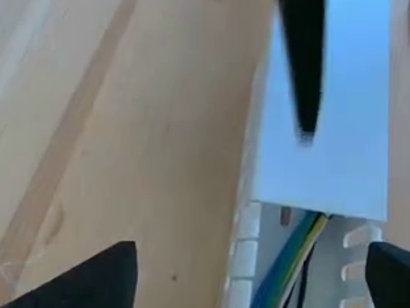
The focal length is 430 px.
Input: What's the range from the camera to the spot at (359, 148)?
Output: 16.4 cm
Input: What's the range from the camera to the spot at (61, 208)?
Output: 19.6 cm
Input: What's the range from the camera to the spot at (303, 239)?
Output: 19.5 cm
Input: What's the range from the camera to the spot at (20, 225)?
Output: 19.2 cm
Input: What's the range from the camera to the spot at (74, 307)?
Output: 6.8 cm
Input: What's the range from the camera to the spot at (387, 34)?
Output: 18.5 cm
